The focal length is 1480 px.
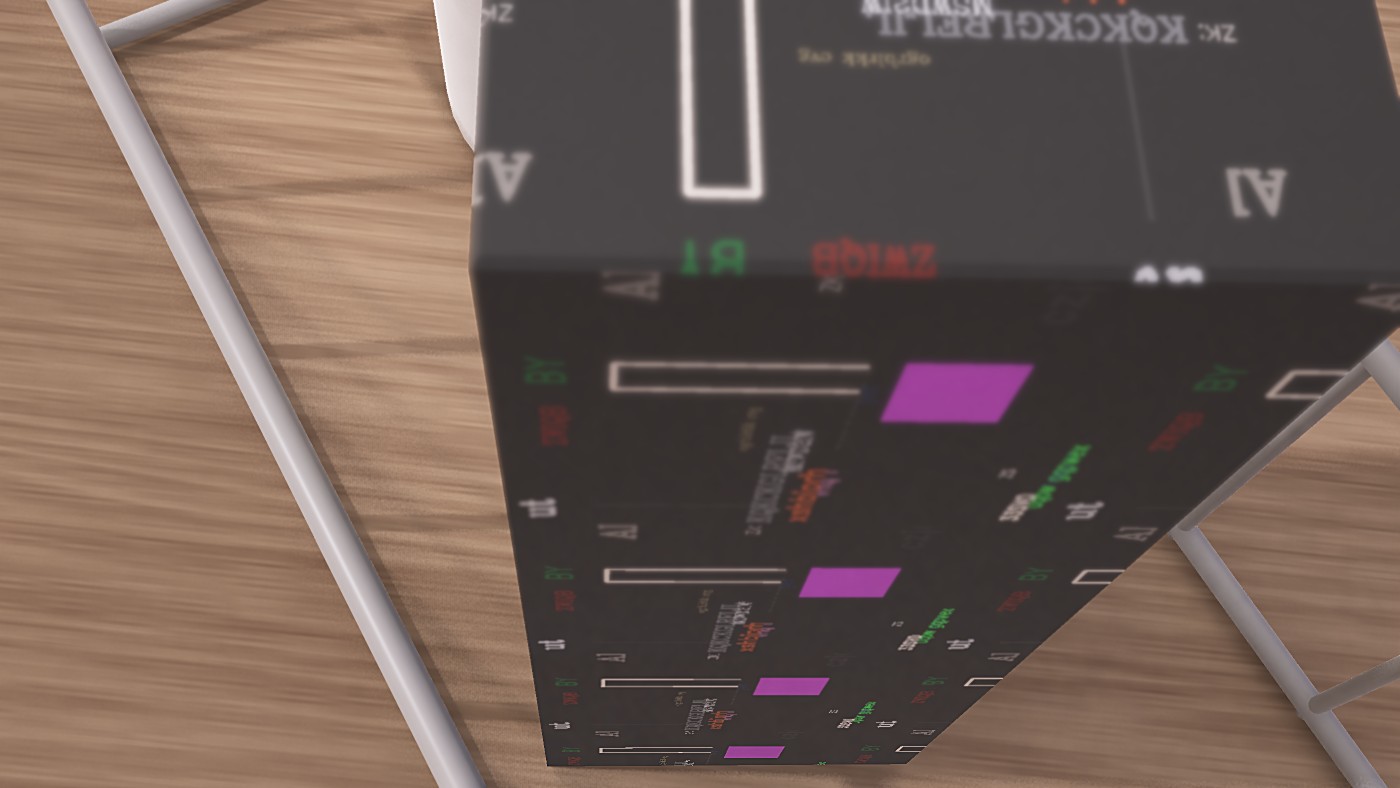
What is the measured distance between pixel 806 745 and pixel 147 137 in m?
0.162

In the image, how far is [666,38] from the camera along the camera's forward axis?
0.380 feet

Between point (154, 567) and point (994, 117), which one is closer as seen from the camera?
point (994, 117)

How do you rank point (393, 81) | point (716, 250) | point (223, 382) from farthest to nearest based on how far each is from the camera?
point (393, 81)
point (223, 382)
point (716, 250)

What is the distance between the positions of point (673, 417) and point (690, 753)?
0.558ft

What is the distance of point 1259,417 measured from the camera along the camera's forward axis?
0.136 metres

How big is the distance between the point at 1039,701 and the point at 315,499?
0.547 ft

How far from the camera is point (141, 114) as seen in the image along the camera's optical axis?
24.7 cm

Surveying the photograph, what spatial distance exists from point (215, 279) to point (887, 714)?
0.134 m

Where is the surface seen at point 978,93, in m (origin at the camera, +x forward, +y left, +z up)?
(0.116, -0.022, 0.024)

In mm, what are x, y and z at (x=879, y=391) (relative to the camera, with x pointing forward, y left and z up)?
(129, -16, 0)

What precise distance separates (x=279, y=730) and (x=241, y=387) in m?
0.101

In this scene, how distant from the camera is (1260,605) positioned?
1.067 ft

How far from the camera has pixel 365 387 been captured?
33.2 cm

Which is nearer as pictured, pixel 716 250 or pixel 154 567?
pixel 716 250

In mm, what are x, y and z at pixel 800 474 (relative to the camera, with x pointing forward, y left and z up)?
(148, -10, -8)

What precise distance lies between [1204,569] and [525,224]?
251 mm

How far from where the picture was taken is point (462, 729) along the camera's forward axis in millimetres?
303

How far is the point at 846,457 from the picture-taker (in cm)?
14.4

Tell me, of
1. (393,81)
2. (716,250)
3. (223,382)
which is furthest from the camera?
(393,81)

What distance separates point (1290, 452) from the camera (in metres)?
0.341

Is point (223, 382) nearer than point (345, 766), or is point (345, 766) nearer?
point (345, 766)

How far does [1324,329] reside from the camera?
119 mm
